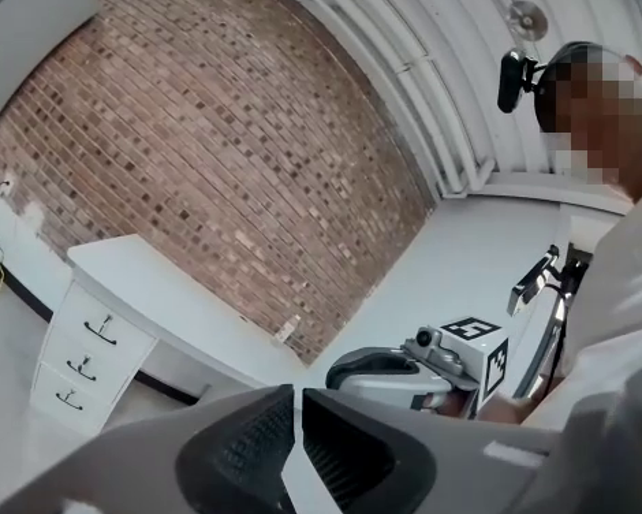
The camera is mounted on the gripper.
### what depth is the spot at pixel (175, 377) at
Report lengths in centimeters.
89.2

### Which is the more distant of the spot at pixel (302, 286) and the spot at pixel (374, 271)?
spot at pixel (374, 271)

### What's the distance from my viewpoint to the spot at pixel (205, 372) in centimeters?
97.2

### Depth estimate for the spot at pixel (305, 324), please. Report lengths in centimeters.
135.7

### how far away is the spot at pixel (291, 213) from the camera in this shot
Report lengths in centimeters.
119.2

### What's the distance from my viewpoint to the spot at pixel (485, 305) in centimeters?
102.1

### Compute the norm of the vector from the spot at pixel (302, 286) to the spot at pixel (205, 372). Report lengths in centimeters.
80.6

